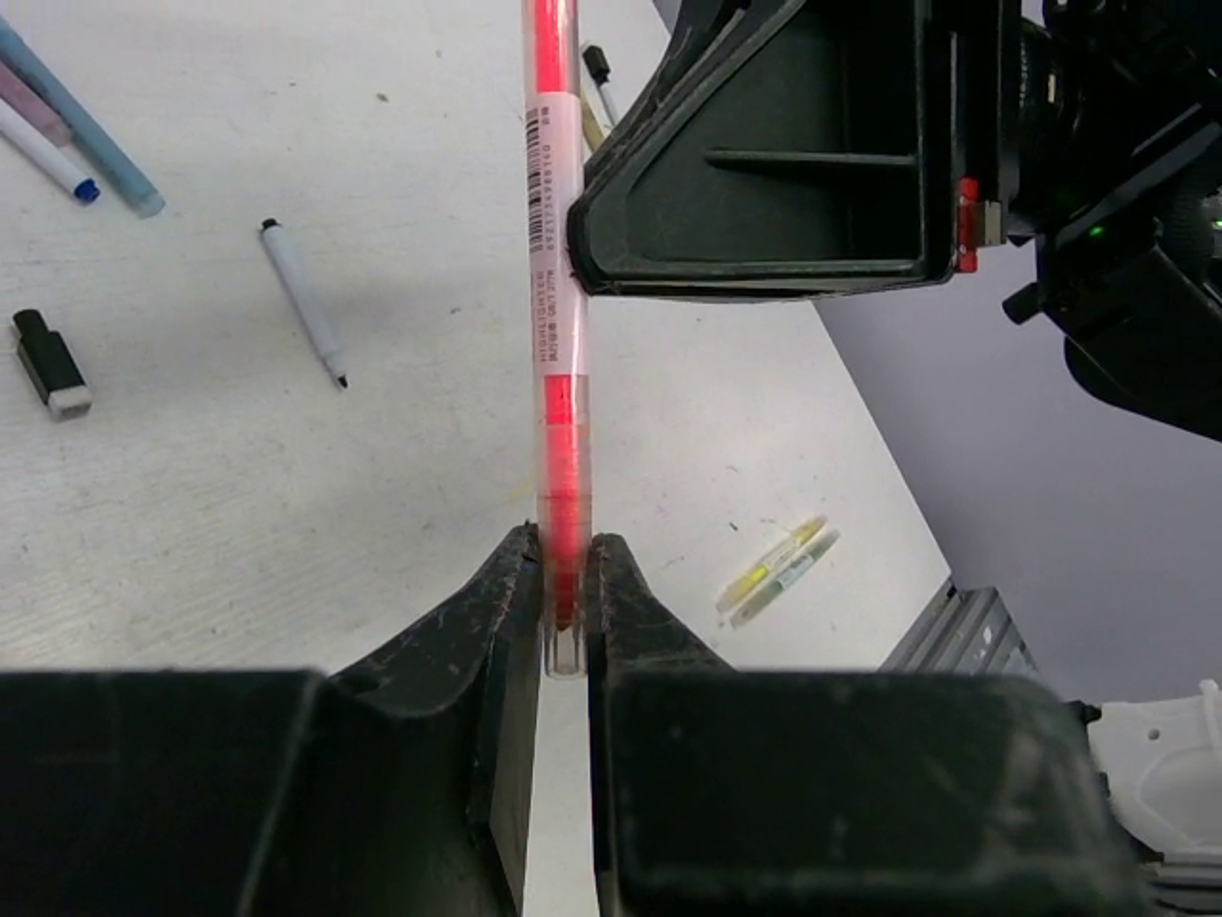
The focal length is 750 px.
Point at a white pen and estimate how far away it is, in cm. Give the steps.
Pixel: (302, 295)
Opposite edges: (267, 220), (347, 383)
Span in the image = √((347 - 267)² + (383 - 220)²) = 182 px
True span ≈ 8.7 cm
Distance from the camera = focal length · true span / span in the image = 750 · 8.7 / 182 = 35.9 cm
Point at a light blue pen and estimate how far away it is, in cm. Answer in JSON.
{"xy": [134, 186], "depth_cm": 31.4}
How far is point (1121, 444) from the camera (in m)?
0.628
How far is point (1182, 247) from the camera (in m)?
0.205
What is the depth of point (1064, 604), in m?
0.698
